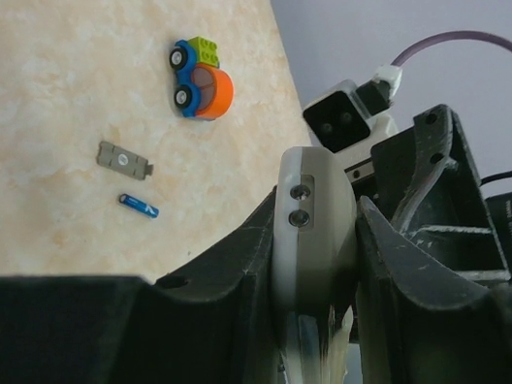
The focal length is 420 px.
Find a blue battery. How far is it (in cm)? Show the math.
Pixel: (138, 205)
Edge pixels: (119, 196), (158, 215)
Apparent span = √((158 − 119)² + (215 − 196)²) = 43 px
Real span ≈ 4.4 cm
Distance = focal length × real span ÷ apparent span = 420 × 4.4 ÷ 43 = 43.0 cm
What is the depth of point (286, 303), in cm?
9.6
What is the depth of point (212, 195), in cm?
53.3
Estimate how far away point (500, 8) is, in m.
0.693
